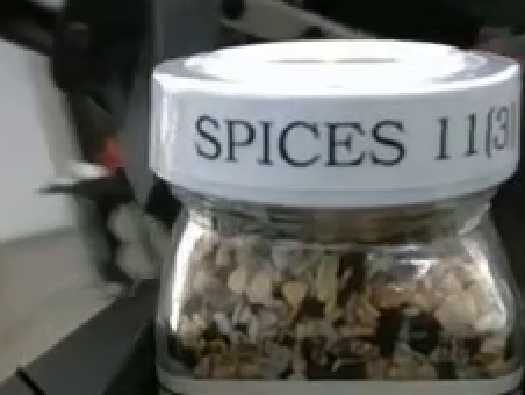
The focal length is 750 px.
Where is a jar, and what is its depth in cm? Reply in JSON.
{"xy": [335, 145], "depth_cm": 7.9}
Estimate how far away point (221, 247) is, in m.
0.088
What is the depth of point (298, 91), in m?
0.078
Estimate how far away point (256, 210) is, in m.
0.084
